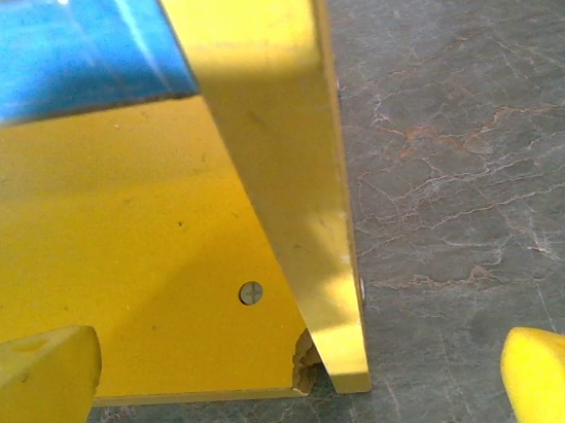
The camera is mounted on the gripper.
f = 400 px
What's the distance from my viewpoint to the spot at pixel 477,346? Report lengths in mm. Roughly is fine.
142mm
Please tell me whether the spot at pixel 231,410 or the spot at pixel 54,283 is farther from the camera.
the spot at pixel 54,283
Which is nearest the camera out of the spot at pixel 183,353 and the spot at pixel 319,209?
the spot at pixel 319,209
Camera-to-spot at pixel 276,298 range? Report lengths in mm. Roughly is fine.
155mm
Estimate the camera's range to the spot at pixel 243,390. Report lengths in mm. Roughly is fine.
140mm
dist the spot at pixel 54,283 to the spot at pixel 276,298? Report lengths in mm. Roughly is fine.
102mm
How far is the spot at pixel 319,209 away from the spot at pixel 477,346? Report lengths in mm. Roughly is fine.
118mm
